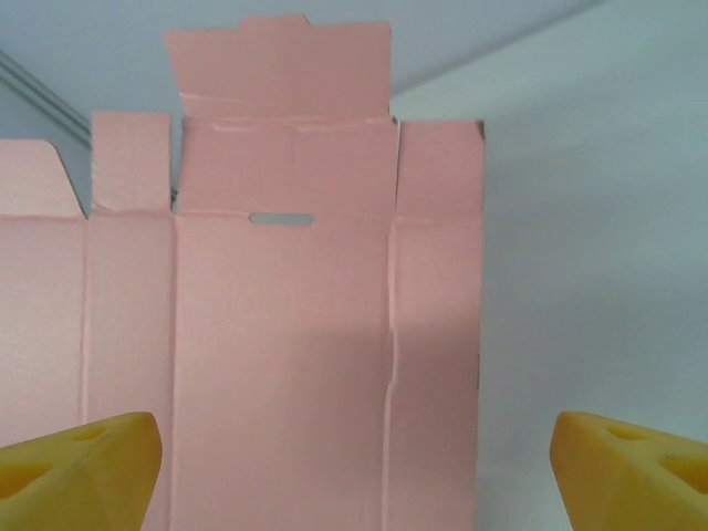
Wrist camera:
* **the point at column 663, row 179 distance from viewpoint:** 29.2 cm
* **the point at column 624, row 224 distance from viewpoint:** 29.0 cm
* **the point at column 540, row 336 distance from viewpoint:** 28.0 cm
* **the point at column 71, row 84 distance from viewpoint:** 73.5 cm
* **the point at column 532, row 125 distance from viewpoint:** 39.5 cm
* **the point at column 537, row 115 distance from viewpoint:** 40.0 cm
